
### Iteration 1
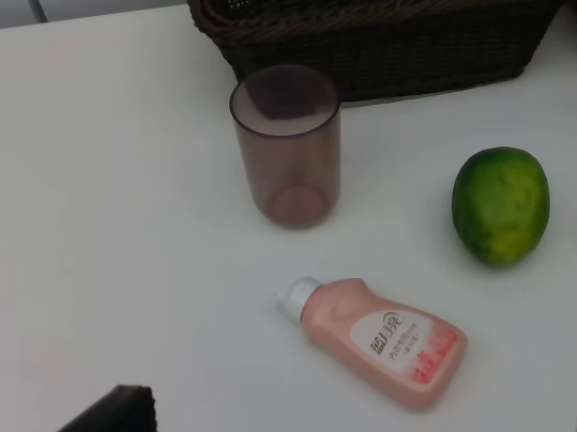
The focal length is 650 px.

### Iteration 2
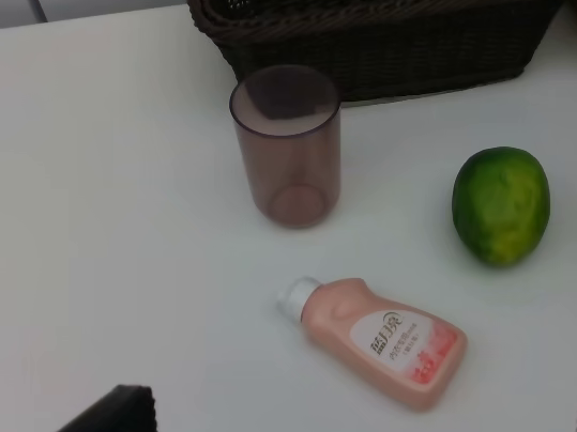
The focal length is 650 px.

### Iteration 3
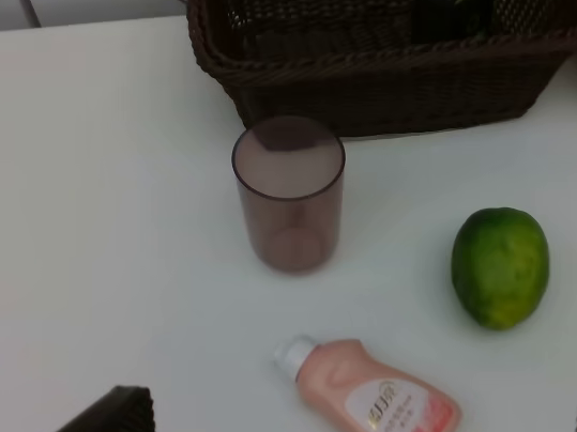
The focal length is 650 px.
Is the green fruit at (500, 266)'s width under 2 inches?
No.
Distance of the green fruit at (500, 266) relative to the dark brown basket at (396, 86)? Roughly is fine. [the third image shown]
About 6 inches.
